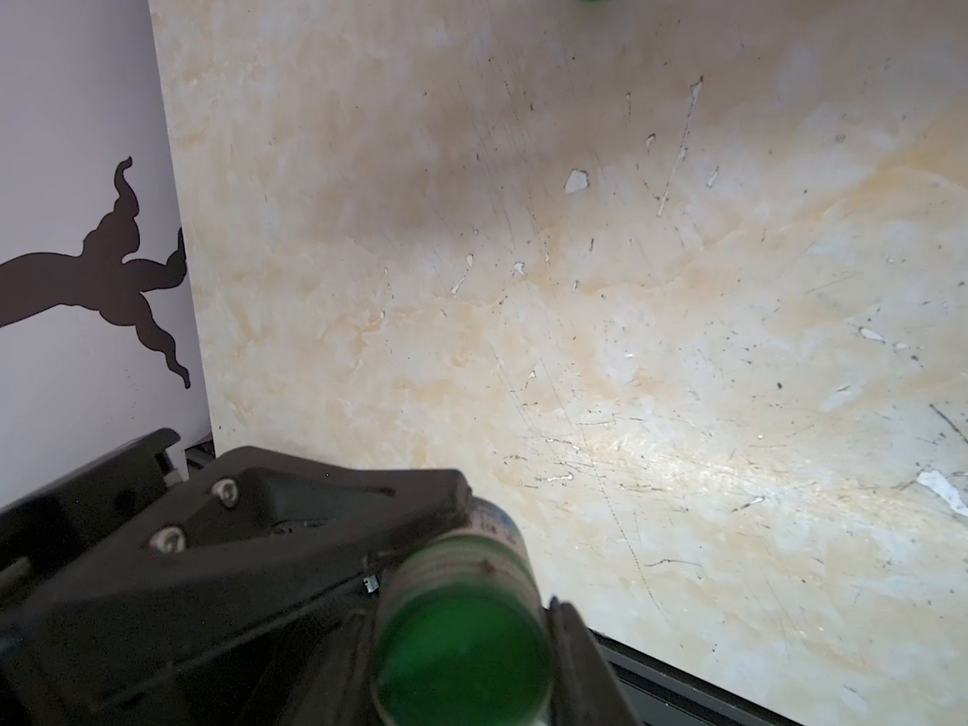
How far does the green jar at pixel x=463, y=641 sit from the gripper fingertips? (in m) Looks like 0.014 metres.
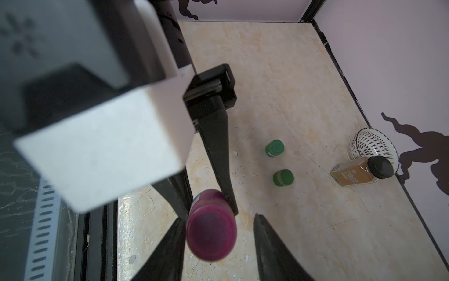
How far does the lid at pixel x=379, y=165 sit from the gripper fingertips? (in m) Looks like 0.392 metres.
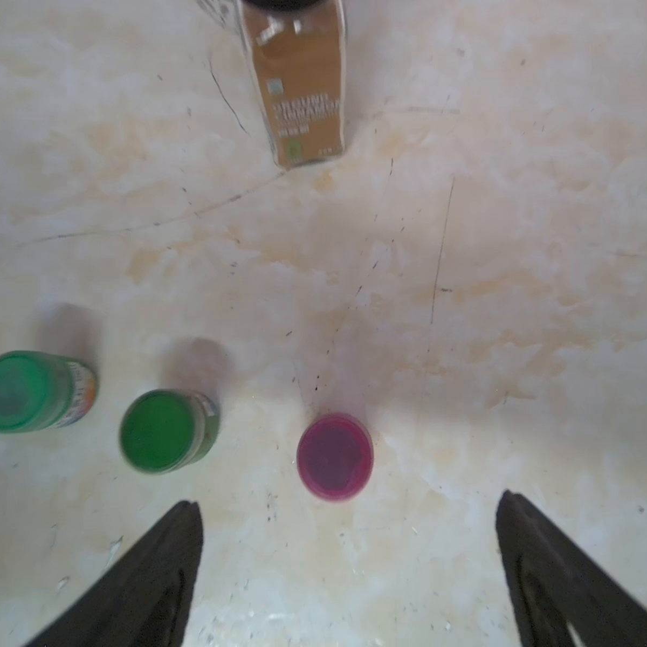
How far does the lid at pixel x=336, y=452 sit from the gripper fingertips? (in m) Looks like 0.058 metres.
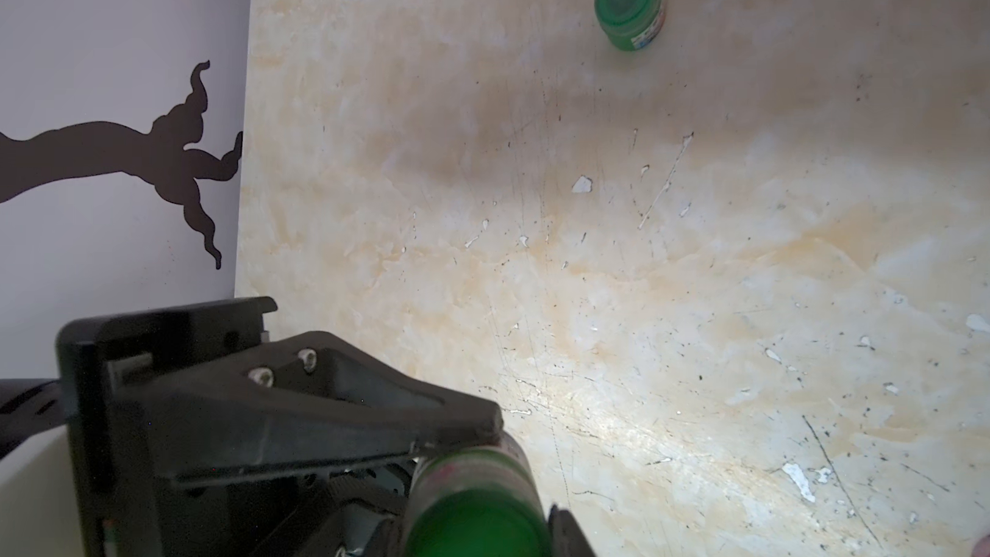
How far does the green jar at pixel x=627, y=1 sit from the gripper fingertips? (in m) Looks like 0.259 metres.
